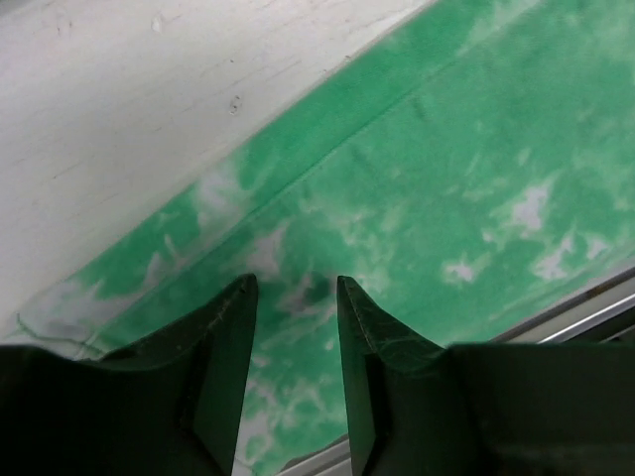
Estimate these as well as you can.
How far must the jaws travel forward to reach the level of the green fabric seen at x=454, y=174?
about 27 mm
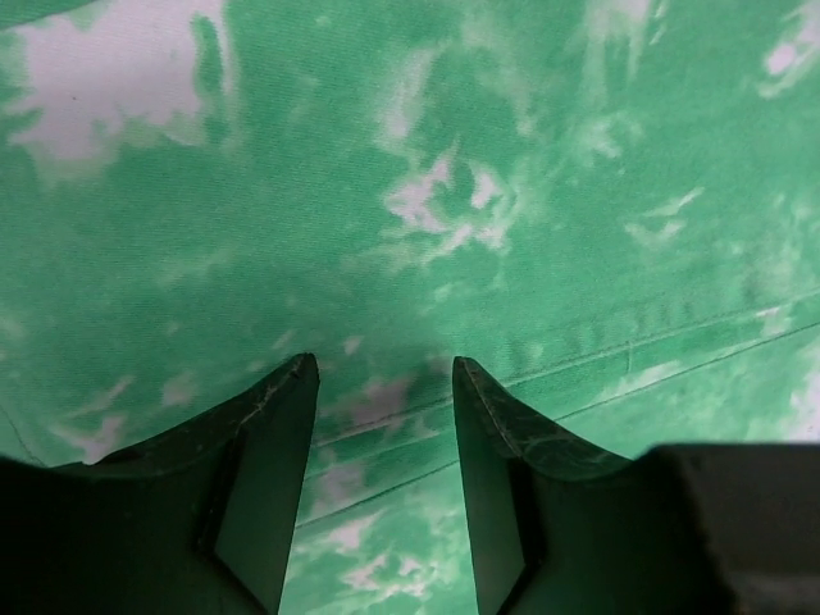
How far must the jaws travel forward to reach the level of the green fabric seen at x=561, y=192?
about 34 mm
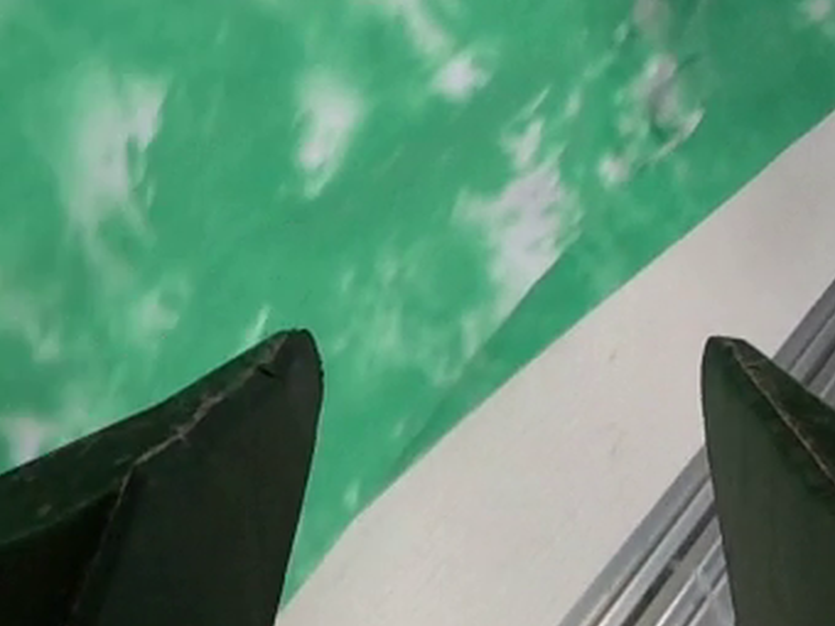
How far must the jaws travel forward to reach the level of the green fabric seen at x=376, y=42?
about 135 mm
